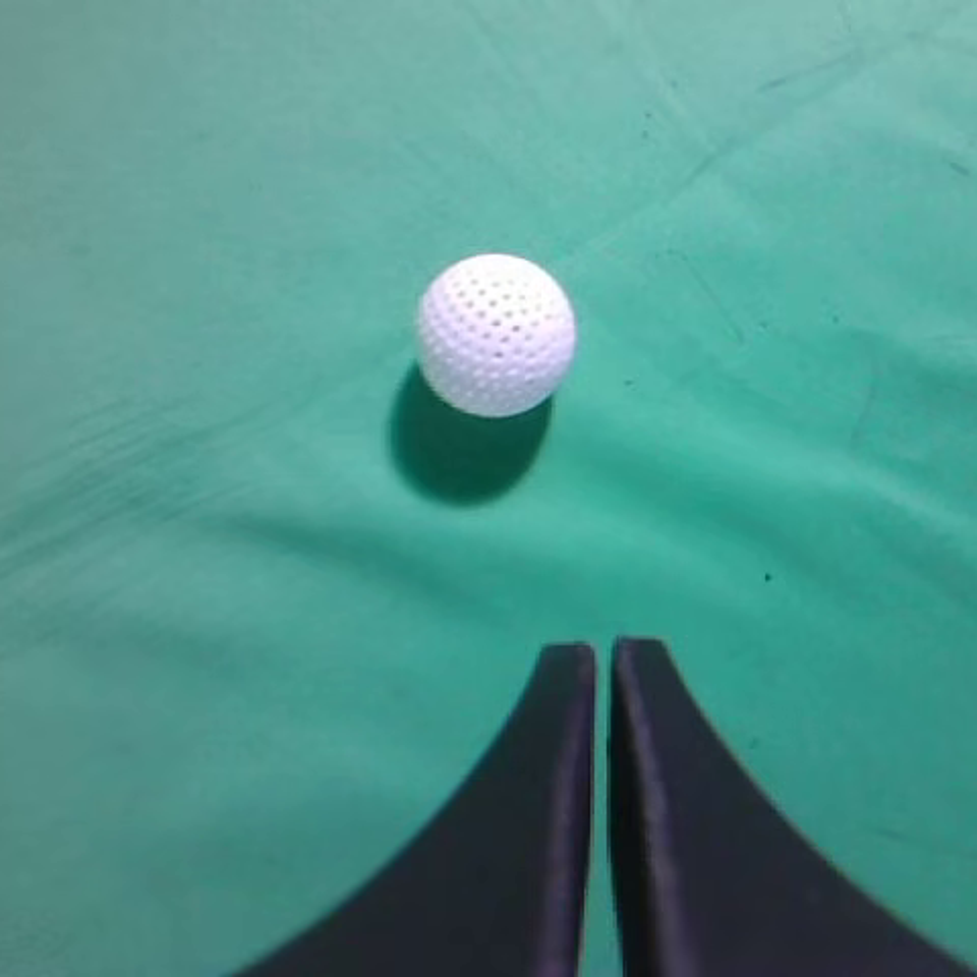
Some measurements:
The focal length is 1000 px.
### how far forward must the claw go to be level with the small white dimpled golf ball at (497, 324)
Approximately 128mm

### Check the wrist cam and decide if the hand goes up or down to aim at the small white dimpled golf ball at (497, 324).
Up

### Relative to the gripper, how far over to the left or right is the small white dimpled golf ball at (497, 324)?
Left 25mm

